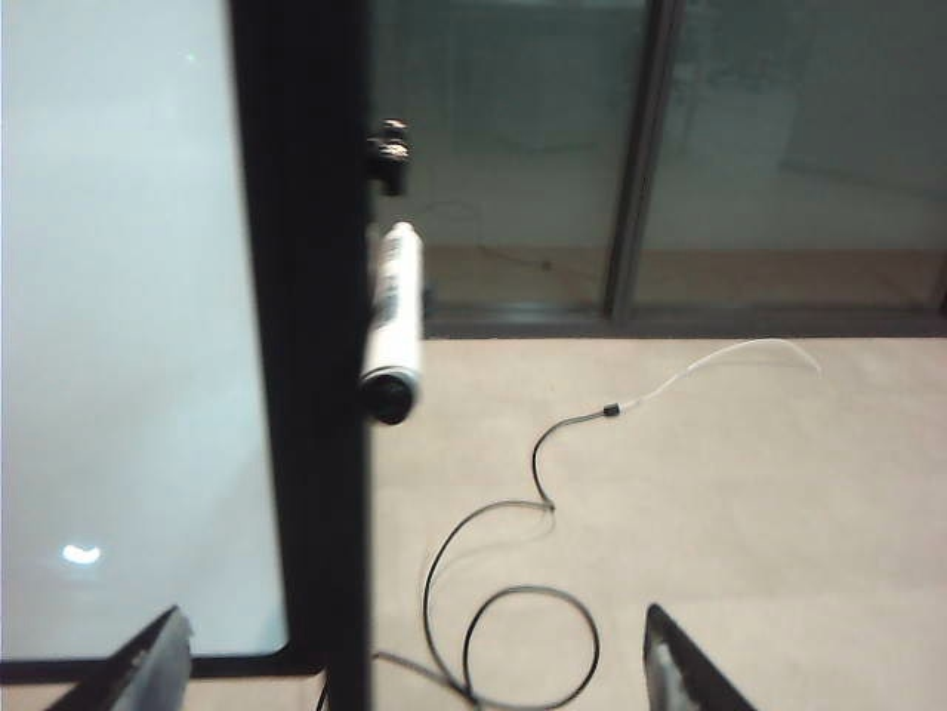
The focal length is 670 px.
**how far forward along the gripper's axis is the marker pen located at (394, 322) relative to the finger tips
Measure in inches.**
approx. 4.7 inches

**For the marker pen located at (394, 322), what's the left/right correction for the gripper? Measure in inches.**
left 0.8 inches

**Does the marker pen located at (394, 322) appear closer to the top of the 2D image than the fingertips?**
yes

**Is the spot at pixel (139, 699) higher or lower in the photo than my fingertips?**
lower

